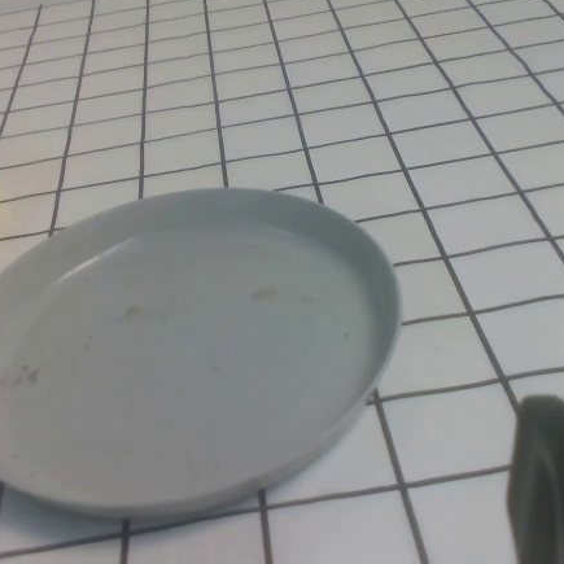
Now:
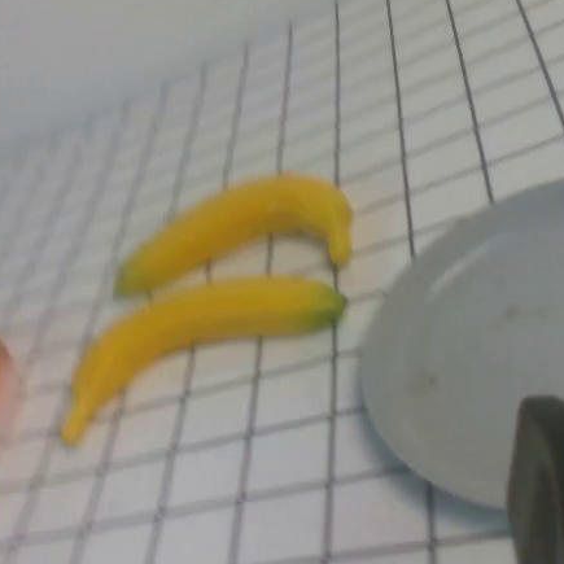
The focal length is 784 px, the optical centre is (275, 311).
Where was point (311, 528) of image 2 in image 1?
out of view
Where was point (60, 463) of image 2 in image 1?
out of view
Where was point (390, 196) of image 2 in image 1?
[42, 191]
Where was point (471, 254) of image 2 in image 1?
[108, 257]
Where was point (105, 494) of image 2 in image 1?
out of view
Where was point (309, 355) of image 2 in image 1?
out of view
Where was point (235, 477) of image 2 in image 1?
out of view
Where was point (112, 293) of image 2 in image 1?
out of view
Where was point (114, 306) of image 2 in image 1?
out of view
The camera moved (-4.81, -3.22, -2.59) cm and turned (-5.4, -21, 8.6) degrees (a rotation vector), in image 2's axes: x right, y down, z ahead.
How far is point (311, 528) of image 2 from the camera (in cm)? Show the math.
Same point in image 1: out of view, so can't triangulate
Estimated depth ~ 36.0 cm
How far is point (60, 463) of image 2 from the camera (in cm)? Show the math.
Same point in image 1: out of view, so can't triangulate
Estimated depth ~ 47.9 cm
